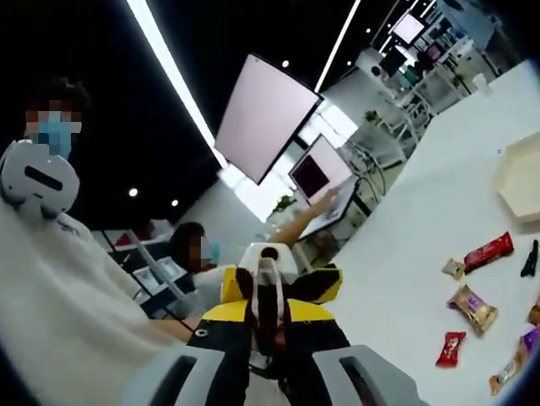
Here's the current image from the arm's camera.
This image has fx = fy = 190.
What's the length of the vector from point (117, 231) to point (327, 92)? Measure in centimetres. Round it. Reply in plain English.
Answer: In the real scene, point (117, 231) and point (327, 92) are separated by 547 cm, point to point.
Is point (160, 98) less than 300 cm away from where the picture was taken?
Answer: yes
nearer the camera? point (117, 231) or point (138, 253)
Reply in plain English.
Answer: Measured from the camera, the closer of point (117, 231) and point (138, 253) is point (138, 253).
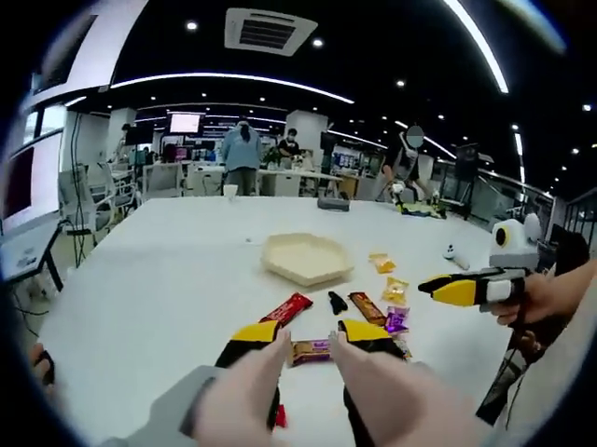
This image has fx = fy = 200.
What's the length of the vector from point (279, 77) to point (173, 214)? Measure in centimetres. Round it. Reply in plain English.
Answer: In the real scene, point (279, 77) and point (173, 214) are separated by 364 cm, point to point.
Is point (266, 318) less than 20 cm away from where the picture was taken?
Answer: no
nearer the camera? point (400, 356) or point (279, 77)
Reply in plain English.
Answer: Measured from the camera, the closer of point (400, 356) and point (279, 77) is point (400, 356).
